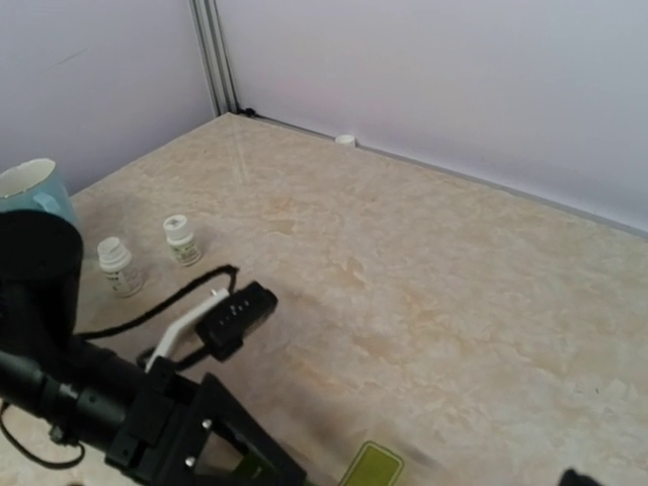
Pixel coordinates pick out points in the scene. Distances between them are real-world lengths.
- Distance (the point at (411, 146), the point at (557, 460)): 0.47 m
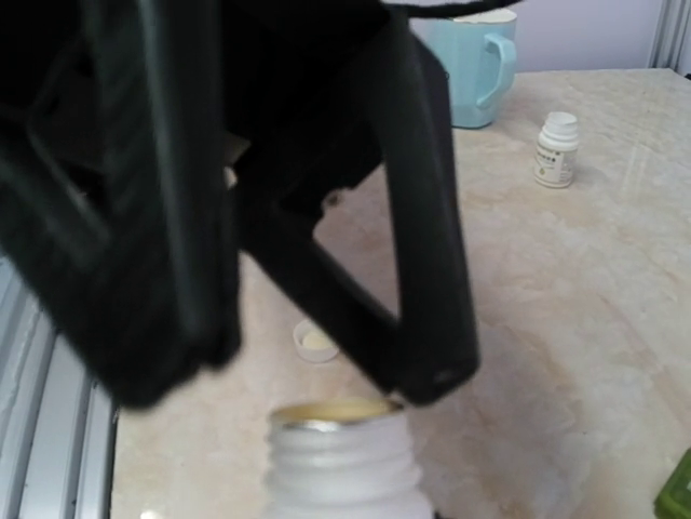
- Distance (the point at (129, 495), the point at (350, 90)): 0.21 m
